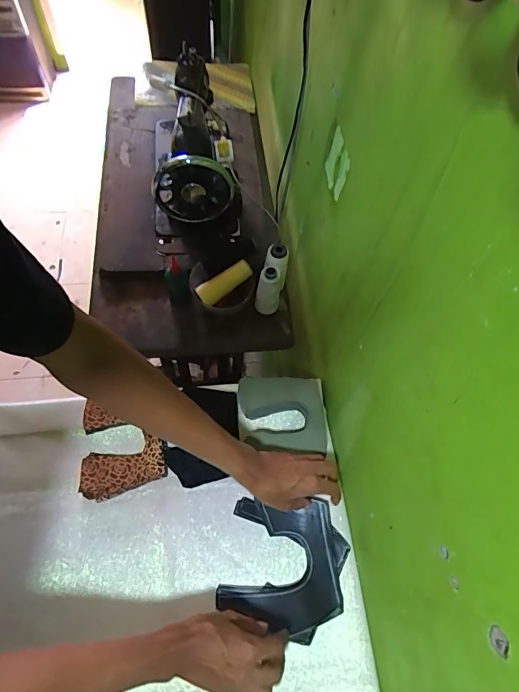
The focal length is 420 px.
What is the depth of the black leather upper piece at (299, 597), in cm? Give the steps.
Endpoints: (311, 499), (310, 645)
Actual span ≈ 21.4 cm
Span in pixels = √((311 - 310)² + (645 - 499)²) = 146 px
Depth = focal length · actual span / span in pixels = 420 · 21.4 / 146 = 61.6 cm
